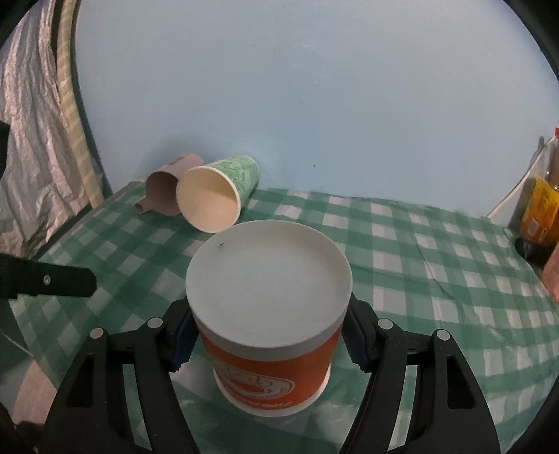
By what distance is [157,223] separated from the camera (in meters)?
0.284

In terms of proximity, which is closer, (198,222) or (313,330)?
(313,330)

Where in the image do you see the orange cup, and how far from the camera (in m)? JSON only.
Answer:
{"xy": [269, 314], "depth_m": 0.065}

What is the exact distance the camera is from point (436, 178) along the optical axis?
0.897 feet

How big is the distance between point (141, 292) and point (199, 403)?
12.7 cm

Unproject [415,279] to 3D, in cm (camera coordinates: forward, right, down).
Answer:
(19.1, 15.6, 5.7)

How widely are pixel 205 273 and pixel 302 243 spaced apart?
0.040 meters

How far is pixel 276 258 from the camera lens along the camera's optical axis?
0.265 feet

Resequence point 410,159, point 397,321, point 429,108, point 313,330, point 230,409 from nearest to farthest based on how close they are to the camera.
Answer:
point 313,330 → point 230,409 → point 397,321 → point 429,108 → point 410,159

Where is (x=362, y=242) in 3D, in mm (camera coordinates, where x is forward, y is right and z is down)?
(246, 109, 18)

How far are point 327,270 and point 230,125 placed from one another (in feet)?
1.030

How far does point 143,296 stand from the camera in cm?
17.9

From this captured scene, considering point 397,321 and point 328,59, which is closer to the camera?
point 397,321

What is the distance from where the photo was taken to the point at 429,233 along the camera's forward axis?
0.835 ft

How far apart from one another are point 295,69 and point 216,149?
18.9 cm

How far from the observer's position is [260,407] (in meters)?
0.090

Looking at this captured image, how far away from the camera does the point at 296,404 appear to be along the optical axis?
0.093 metres

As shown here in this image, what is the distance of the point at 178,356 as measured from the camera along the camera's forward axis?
0.063 metres

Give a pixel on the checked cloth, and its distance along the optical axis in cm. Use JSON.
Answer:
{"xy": [437, 265], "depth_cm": 20.3}
